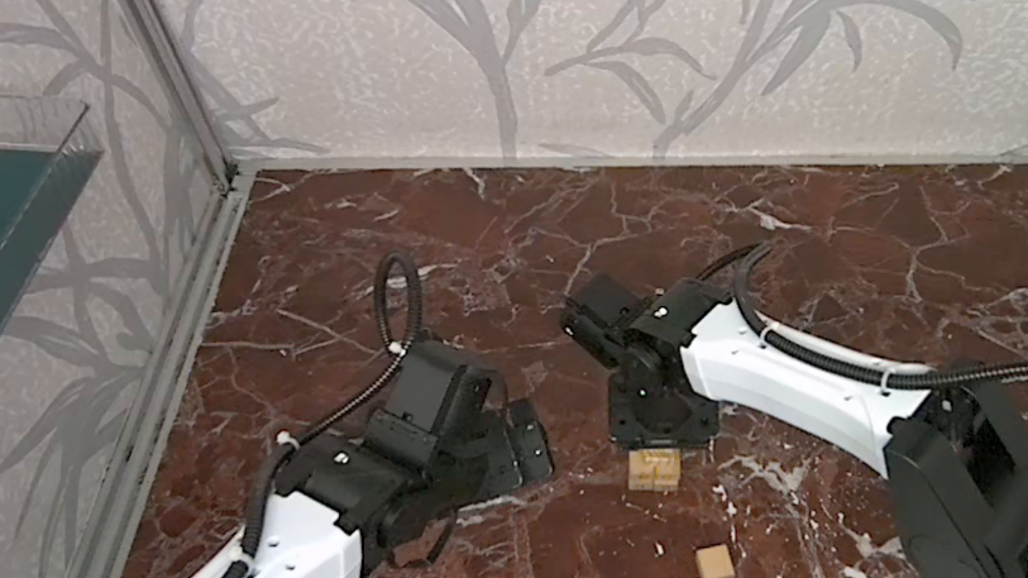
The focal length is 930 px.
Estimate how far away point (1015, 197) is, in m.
1.21
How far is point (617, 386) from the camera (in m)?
0.87
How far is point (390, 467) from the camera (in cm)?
59.4
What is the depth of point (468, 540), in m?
0.91
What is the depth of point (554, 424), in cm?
100.0
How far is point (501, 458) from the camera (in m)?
0.74
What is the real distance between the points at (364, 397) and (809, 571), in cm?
48.6
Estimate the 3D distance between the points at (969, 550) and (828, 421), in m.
0.11
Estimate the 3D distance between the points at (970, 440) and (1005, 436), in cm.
4.6
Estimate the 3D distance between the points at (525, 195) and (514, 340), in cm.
23.3
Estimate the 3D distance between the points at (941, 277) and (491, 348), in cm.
54.6
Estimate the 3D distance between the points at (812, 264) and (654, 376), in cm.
49.8
